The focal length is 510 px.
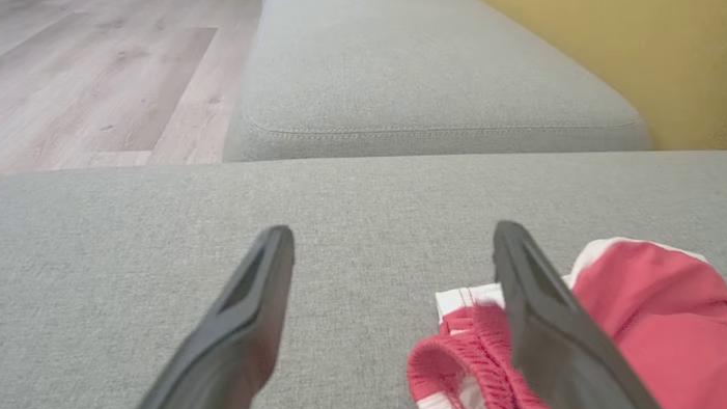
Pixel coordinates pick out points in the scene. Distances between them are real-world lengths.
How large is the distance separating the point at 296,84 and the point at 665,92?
50.9 centimetres

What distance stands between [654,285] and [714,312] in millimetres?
37

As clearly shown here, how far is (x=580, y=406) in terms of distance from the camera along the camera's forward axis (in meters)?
0.067

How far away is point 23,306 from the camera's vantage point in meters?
0.286

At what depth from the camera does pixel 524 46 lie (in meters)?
0.829

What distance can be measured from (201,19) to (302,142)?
2145 mm

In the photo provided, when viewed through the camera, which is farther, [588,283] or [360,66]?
[360,66]

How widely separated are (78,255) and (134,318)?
0.264 feet

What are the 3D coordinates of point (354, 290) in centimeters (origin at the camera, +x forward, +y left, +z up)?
(28.8, 0.5, -4.8)

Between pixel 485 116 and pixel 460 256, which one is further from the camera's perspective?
pixel 485 116

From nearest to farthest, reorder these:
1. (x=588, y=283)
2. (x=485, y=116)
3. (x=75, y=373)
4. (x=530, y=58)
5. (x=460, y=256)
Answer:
(x=588, y=283)
(x=75, y=373)
(x=460, y=256)
(x=485, y=116)
(x=530, y=58)

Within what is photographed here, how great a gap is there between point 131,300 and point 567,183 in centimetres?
32.3

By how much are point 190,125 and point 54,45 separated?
3.416 ft

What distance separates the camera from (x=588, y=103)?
0.654m

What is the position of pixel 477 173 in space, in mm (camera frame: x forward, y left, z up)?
(418, -96, 26)

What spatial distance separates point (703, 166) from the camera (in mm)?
440

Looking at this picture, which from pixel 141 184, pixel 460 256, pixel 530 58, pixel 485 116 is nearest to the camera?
pixel 460 256

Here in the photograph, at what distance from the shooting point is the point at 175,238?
0.337 meters

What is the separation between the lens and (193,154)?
4.163ft

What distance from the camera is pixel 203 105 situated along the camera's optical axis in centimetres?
151.6

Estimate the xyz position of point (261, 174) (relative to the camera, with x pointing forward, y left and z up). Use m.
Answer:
(0.426, 0.084, 0.025)

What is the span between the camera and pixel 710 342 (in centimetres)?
19.8

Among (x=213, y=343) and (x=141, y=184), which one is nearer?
(x=213, y=343)
